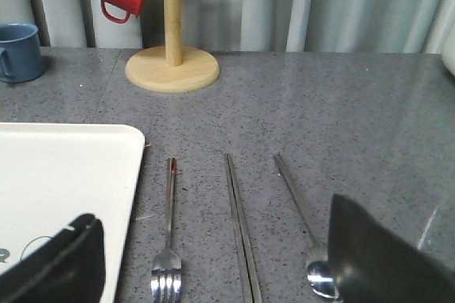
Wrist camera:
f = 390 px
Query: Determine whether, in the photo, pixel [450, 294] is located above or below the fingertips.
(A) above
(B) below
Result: B
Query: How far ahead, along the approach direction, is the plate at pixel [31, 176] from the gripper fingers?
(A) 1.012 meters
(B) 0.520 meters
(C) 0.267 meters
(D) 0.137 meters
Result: C
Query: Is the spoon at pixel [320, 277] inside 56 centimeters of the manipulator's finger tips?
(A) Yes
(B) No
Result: A
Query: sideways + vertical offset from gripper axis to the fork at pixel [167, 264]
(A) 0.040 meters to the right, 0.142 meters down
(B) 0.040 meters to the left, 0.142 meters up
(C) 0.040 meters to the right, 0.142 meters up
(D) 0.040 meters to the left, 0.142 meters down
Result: D
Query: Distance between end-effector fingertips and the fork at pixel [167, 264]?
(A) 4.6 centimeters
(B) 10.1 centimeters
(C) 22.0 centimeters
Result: C
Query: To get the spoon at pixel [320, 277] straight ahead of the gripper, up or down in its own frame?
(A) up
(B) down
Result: B
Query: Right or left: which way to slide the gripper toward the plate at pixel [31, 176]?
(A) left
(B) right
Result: A
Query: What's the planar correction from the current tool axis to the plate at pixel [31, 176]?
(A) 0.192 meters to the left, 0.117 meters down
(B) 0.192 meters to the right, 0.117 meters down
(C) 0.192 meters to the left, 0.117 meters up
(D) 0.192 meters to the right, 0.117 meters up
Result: A
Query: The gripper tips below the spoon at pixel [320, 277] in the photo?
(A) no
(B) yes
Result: A
